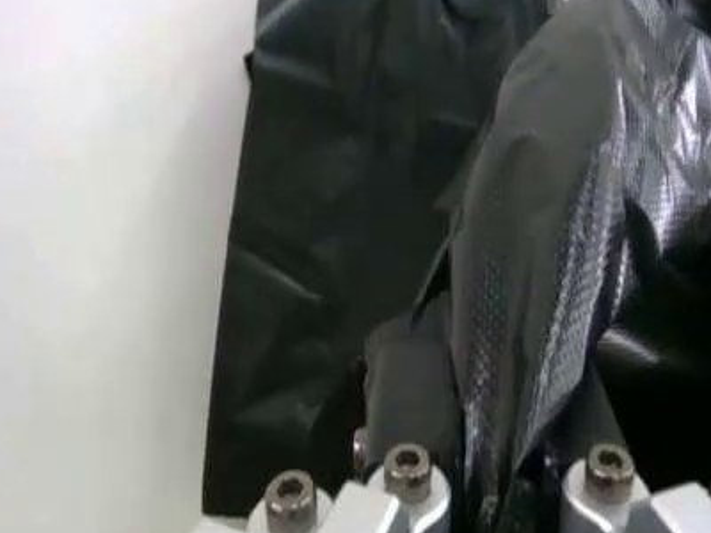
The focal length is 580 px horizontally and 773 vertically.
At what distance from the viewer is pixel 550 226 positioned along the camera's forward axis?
0.323 feet

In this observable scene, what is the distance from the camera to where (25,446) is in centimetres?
41.1

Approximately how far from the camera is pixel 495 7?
1.323ft

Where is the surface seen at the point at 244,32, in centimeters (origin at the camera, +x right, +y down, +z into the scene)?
(-7.1, -11.4, 40.1)

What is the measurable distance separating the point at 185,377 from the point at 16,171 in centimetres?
14.2

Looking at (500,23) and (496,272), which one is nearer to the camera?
(496,272)

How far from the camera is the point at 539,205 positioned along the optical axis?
9.9cm

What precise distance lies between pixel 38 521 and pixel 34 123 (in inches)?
8.11

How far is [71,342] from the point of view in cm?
40.7

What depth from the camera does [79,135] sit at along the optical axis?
1.264 ft

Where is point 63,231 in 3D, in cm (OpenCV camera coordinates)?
(-18.4, -1.5, 39.2)

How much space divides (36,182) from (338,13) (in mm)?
202

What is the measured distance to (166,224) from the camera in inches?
16.12

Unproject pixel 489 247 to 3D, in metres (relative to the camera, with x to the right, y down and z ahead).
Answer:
(0.024, -0.003, 0.102)

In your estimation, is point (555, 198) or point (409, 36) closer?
point (555, 198)

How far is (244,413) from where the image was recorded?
1.289 feet

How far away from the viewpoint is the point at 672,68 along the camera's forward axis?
0.118 metres

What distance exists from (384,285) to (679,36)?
288 millimetres

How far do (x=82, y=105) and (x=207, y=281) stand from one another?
0.111 m

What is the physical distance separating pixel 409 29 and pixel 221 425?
23.5cm
